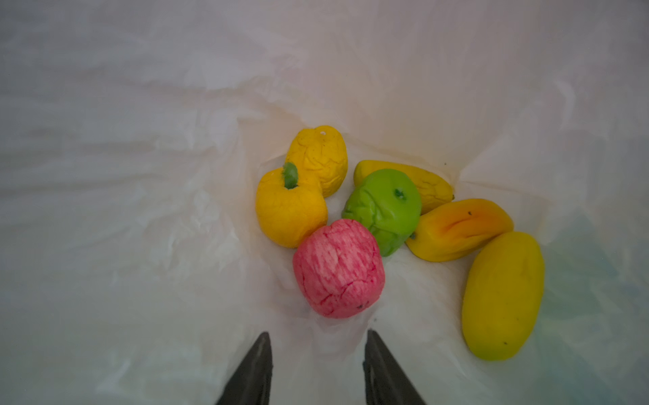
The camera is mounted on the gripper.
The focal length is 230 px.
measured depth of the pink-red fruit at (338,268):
14.4cm.
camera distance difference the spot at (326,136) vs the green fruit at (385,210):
3.3cm.
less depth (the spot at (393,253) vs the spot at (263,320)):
The spot at (263,320).
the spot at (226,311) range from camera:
16.4cm.
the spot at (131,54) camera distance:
31.1cm.
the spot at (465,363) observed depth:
18.1cm.
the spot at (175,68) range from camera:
31.7cm.
